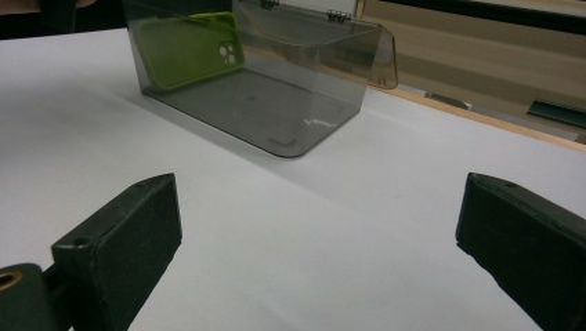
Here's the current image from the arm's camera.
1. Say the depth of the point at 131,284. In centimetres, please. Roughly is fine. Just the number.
7
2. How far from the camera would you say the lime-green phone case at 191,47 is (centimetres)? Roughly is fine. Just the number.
27
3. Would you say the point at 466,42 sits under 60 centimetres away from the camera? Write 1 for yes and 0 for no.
0
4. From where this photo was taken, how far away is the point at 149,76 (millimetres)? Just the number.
324
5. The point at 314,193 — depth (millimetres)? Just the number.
234
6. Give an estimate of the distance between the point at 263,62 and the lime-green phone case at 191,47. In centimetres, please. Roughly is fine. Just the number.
8
